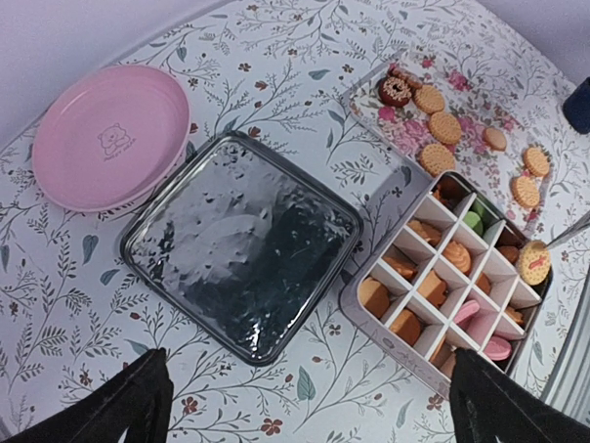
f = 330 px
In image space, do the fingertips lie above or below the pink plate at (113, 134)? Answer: Below
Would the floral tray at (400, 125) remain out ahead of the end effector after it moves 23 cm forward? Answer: Yes
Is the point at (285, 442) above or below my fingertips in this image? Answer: Below
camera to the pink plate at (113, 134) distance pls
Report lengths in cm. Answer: Around 33.5 cm
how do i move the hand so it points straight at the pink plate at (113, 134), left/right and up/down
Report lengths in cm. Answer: Left by 22.8 cm and up by 1.5 cm
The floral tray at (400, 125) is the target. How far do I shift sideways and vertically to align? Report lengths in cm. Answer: Right by 11.5 cm and up by 0.2 cm
